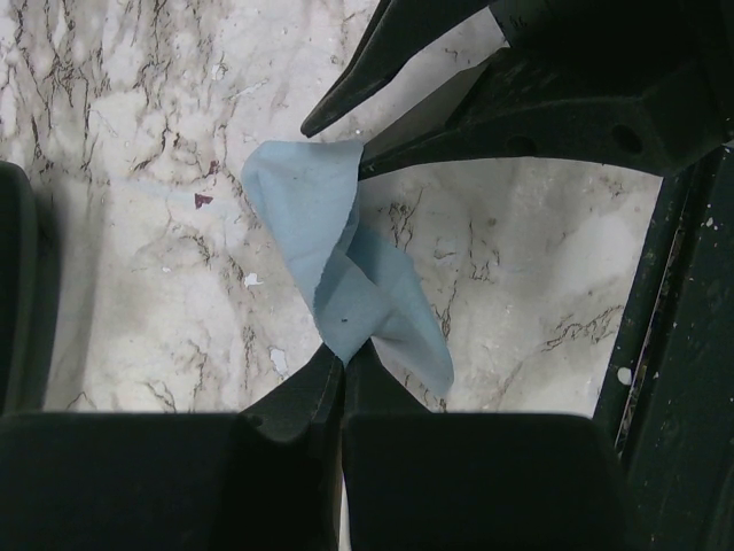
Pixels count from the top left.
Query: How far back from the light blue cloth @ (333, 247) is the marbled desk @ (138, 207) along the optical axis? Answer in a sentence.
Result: The additional distance from the camera to the marbled desk @ (138, 207), beyond the light blue cloth @ (333, 247), is 9 centimetres.
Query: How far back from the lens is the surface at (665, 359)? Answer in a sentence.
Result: The scene depth at the surface at (665, 359) is 21 centimetres.
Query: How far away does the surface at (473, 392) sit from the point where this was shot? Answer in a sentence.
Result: In camera coordinates, the surface at (473, 392) has a depth of 22 centimetres.
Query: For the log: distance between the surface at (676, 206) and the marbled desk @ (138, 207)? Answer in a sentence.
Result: In the real scene, the surface at (676, 206) and the marbled desk @ (138, 207) are separated by 26 centimetres, point to point.
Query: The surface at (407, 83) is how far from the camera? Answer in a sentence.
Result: The scene depth at the surface at (407, 83) is 21 centimetres.
